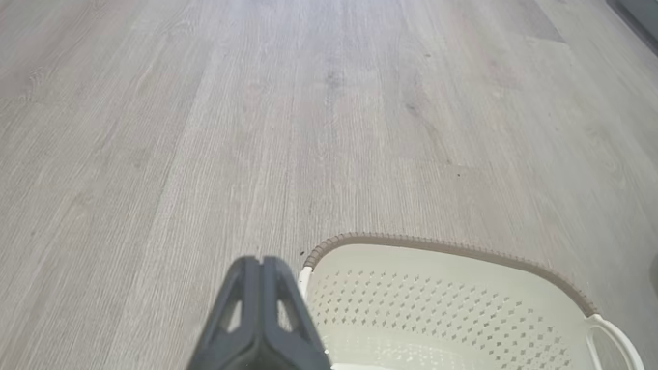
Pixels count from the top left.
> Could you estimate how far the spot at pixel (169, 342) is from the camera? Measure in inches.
20.8 in
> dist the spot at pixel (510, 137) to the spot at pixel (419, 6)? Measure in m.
0.589 m
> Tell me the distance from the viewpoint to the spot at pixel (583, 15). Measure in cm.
156.5 cm
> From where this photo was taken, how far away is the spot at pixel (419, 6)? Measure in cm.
140.0 cm
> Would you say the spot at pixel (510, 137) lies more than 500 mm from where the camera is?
yes
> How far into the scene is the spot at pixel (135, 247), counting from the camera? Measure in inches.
24.1 in
